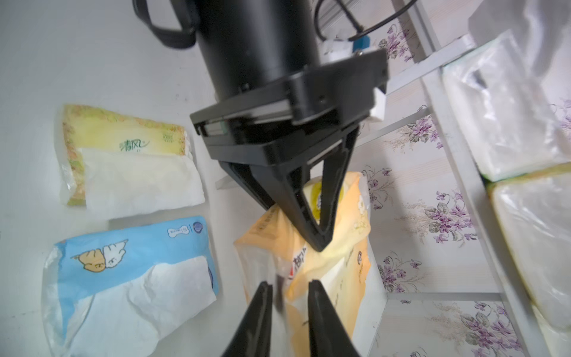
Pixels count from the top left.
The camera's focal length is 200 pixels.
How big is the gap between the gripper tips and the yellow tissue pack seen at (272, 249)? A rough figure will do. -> 2 cm
